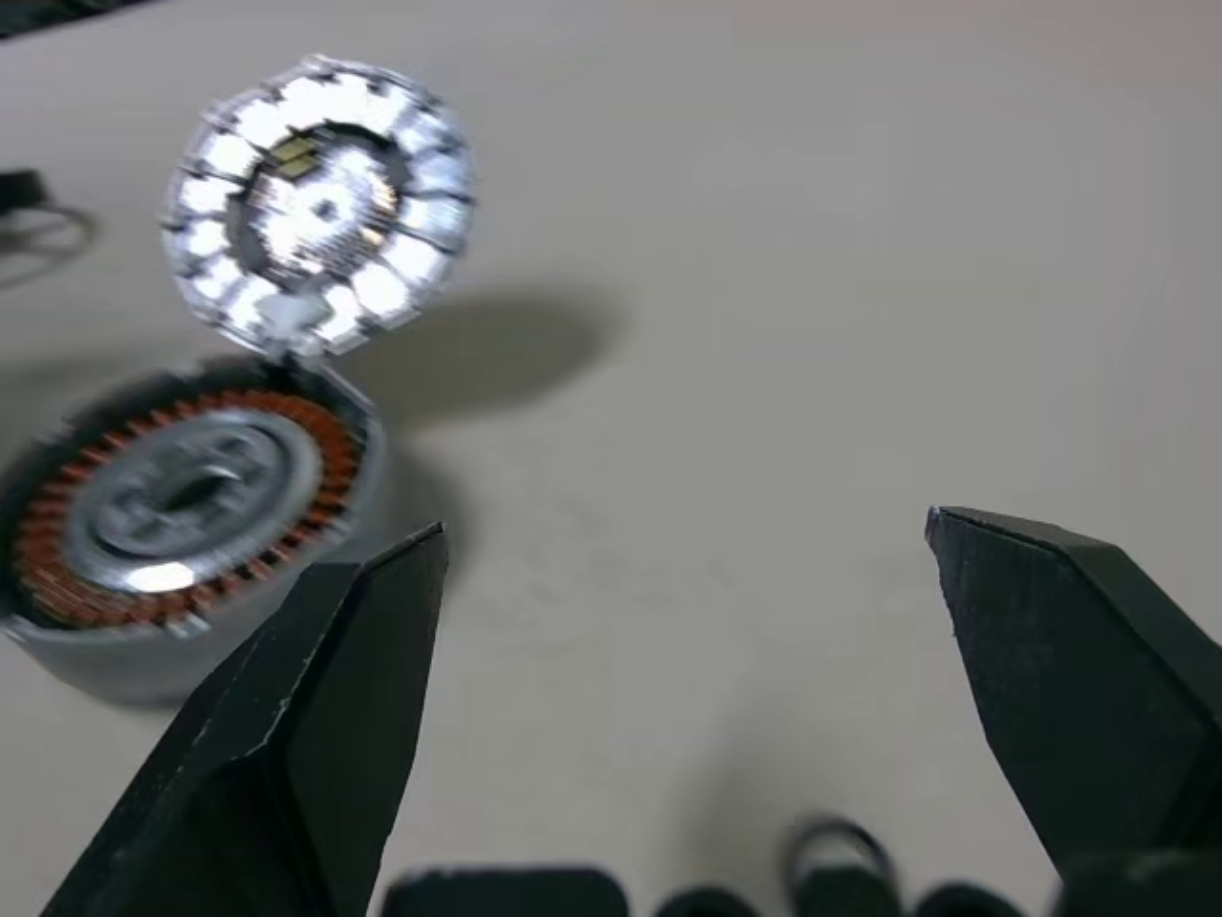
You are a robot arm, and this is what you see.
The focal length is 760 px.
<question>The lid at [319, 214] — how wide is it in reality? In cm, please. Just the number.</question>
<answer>9.2</answer>
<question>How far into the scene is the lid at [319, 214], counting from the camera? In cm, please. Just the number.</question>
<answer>21.4</answer>
